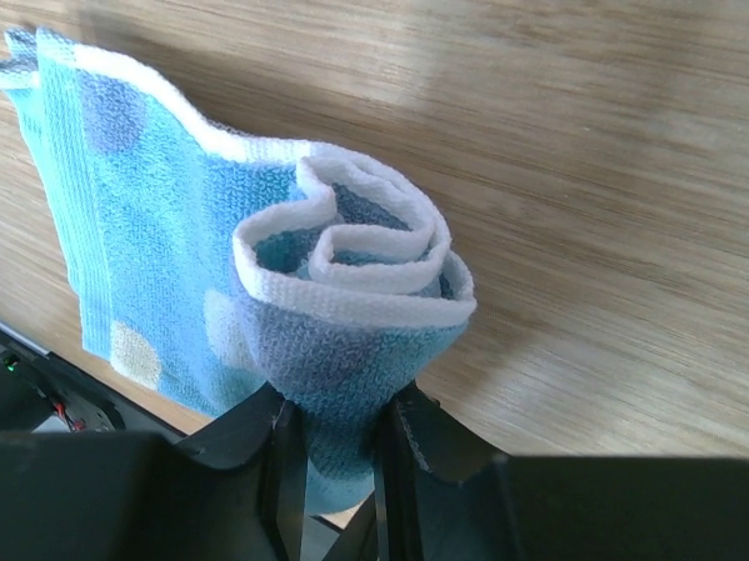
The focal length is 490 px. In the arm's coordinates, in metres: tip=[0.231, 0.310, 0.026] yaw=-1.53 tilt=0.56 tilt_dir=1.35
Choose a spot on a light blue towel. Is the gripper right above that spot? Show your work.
Light blue towel: pixel (219, 238)
Where the gripper would land: (363, 331)
Offset right in the image: about -0.045 m
Offset up in the image: about 0.026 m
Image right, in the arm's axes = (cos(yaw), sin(yaw)) = (cos(-1.53), sin(-1.53)) = (0.041, -0.999)
Image up, in the arm's axes = (-sin(yaw), cos(yaw)) = (0.999, 0.041)
Move = offset right * image right + offset up * image up = -0.045 * (0.041, -0.999) + 0.026 * (0.999, 0.041) = (0.024, 0.046) m
New position = tip + move = (0.231, 0.310) + (0.024, 0.046) = (0.255, 0.356) m
Distance to move = sqrt(0.024^2 + 0.046^2) = 0.052 m
Lined up (within 0.02 m)? 0.052 >= 0.02, so no
